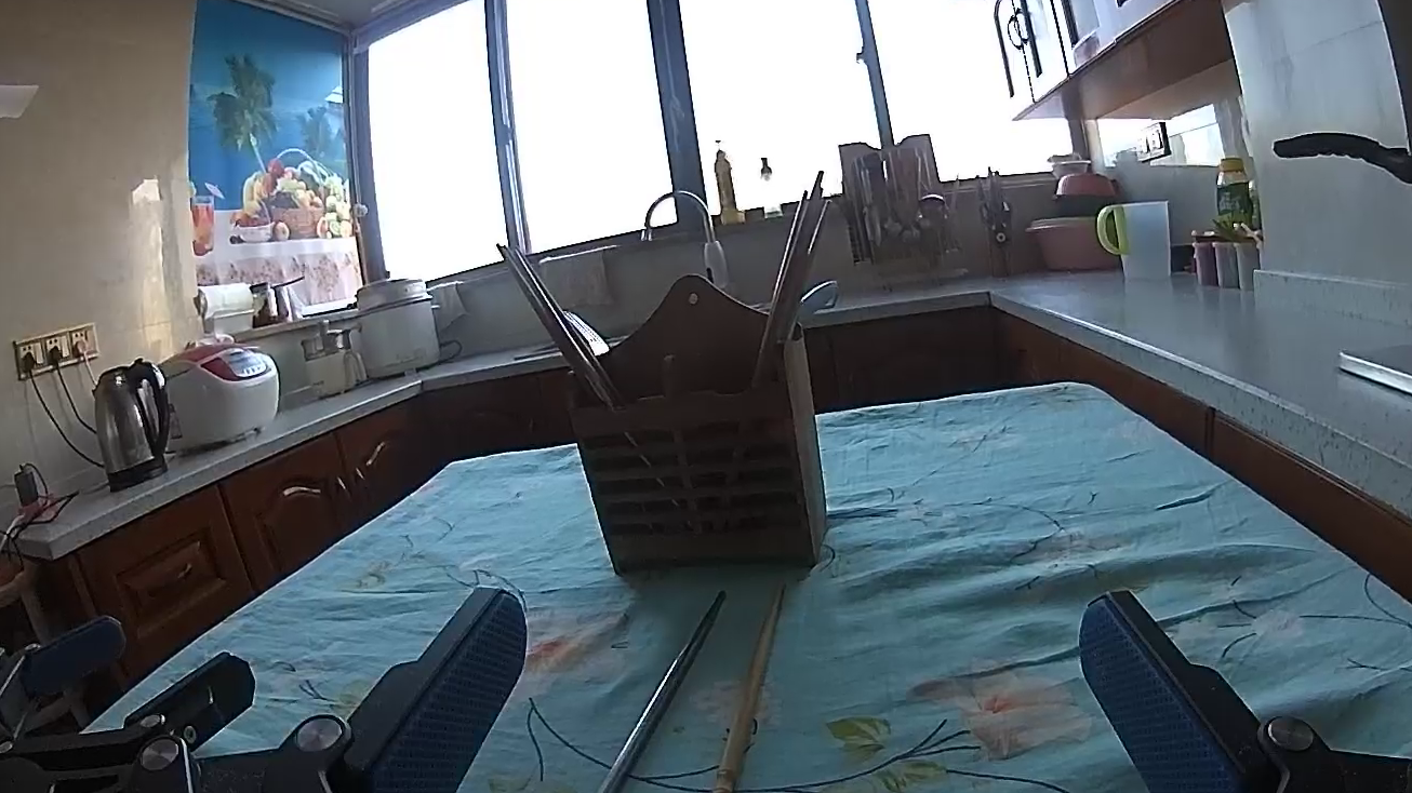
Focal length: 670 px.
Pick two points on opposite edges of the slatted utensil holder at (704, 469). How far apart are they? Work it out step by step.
Physical size: about 19.0 cm
Edge pixels: (675, 283), (711, 563)
Size in pixels = sqrt((711 - 675)^2 + (563 - 283)^2) = 282 px
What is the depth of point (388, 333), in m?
1.749
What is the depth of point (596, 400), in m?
0.412
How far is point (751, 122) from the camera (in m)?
2.035
